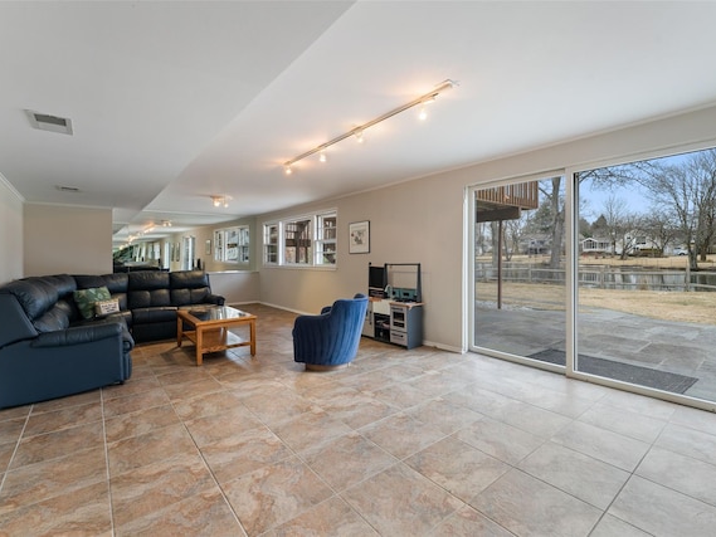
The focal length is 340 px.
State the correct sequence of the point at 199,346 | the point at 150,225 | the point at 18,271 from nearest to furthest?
1. the point at 199,346
2. the point at 18,271
3. the point at 150,225

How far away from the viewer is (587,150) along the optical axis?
10.7 feet

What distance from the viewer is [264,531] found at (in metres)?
1.57

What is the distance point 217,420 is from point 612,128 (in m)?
4.22

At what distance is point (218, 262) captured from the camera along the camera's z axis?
11.7m

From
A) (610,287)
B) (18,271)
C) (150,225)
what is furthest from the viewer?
(150,225)

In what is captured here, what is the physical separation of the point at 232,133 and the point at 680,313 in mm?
4362

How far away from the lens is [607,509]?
1.66m

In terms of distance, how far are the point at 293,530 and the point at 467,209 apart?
379cm

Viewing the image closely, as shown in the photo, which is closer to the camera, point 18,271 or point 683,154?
point 683,154

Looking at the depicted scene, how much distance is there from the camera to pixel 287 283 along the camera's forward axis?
26.4ft

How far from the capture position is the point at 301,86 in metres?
2.29

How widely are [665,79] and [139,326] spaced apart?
6310mm

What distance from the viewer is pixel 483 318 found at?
443 cm

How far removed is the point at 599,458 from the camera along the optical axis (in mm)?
2080

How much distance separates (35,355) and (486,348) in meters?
4.60

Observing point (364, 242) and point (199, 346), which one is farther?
point (364, 242)

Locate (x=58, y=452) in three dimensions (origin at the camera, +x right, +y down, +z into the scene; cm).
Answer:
(-194, 119, 229)

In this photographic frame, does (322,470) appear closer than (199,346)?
Yes

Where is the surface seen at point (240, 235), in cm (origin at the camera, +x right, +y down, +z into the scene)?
(-347, -98, 1032)

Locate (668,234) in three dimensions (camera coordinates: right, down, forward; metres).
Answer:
(2.79, -0.30, 2.93)

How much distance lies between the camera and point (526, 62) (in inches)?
78.5

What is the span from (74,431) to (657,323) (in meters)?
4.92
